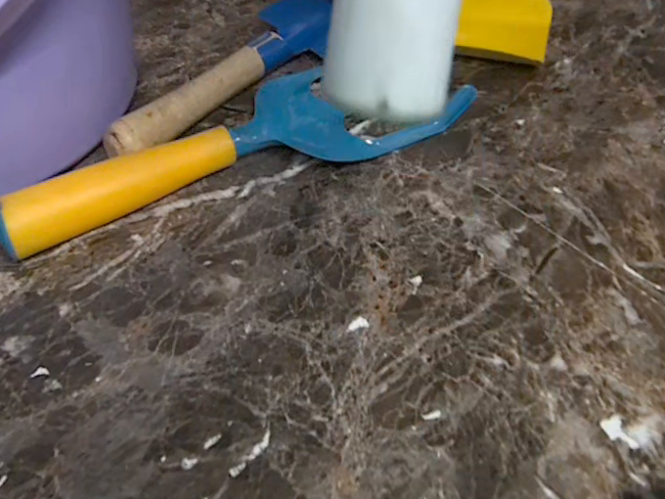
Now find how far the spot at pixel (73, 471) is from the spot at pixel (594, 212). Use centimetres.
22
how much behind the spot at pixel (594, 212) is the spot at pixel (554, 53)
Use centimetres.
7
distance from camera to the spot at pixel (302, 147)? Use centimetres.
30
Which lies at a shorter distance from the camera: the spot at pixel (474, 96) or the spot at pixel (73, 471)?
spot at pixel (73, 471)
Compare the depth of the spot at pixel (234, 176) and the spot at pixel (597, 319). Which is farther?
spot at pixel (234, 176)
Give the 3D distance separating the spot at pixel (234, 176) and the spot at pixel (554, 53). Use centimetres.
19
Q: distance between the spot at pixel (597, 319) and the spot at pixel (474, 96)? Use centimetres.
11
